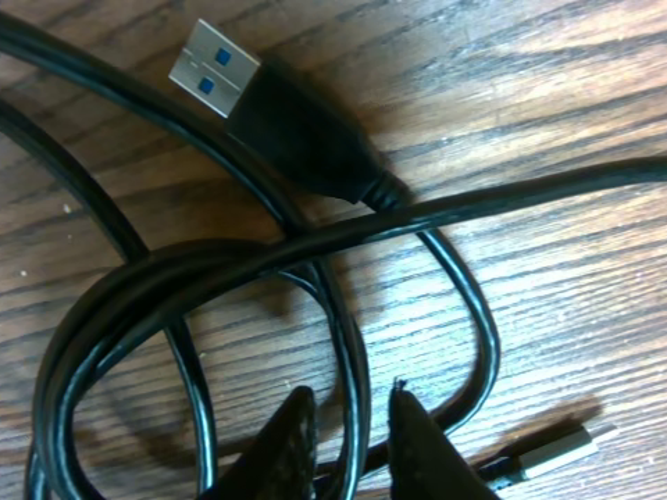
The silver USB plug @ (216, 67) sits 73 millimeters from the gripper's fingertips.
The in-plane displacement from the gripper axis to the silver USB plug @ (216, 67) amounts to 25 millimeters left and 66 millimeters up.
